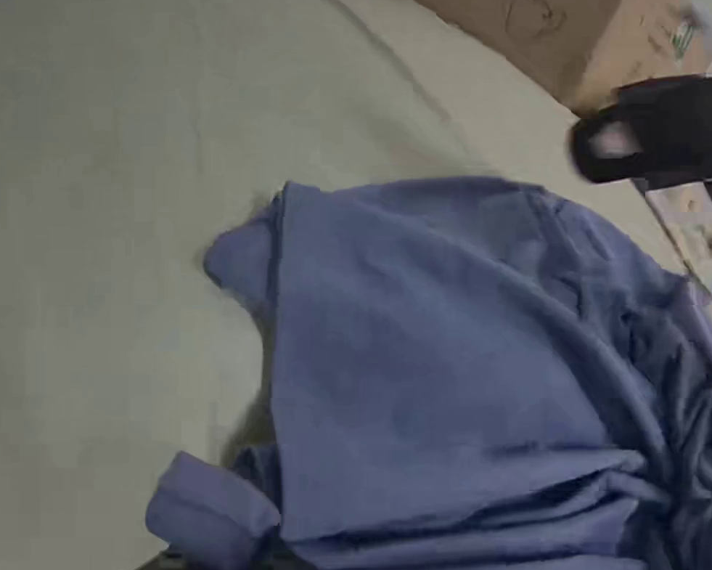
Between point (x=422, y=399) and point (x=464, y=94), how far is it? Measure in inches. Number only.
14.9
Which is further off, point (x=192, y=100) or point (x=168, y=241)?
point (x=192, y=100)
Which of point (x=422, y=399) or point (x=464, y=94) is the shorter distance from the camera?
point (x=422, y=399)
